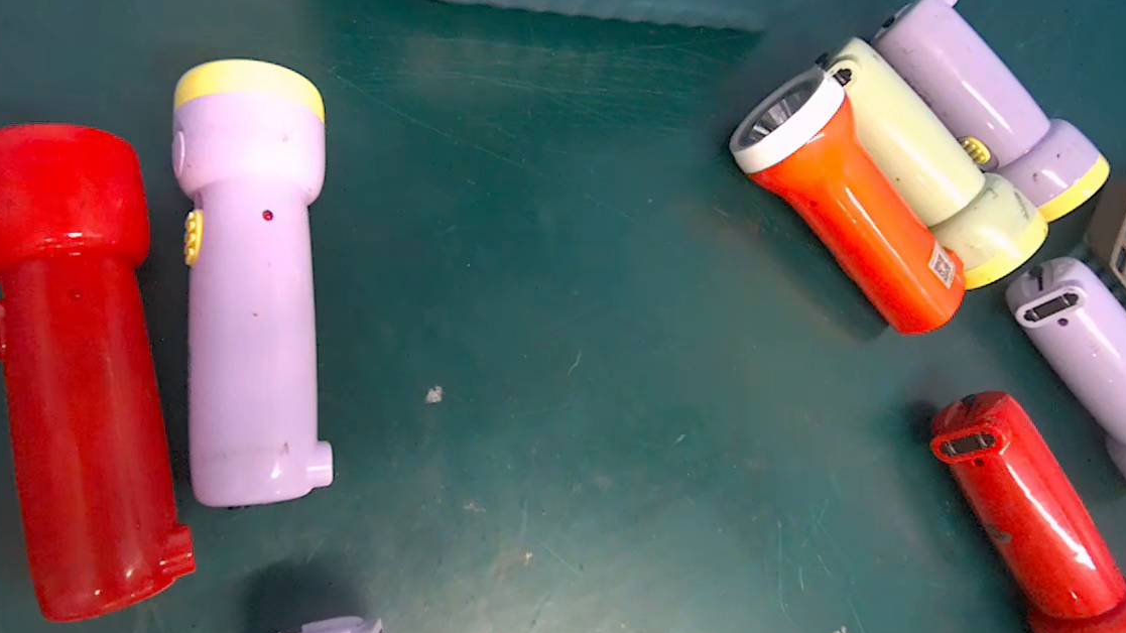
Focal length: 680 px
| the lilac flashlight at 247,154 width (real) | 3.3 cm |
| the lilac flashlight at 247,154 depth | 18.9 cm |
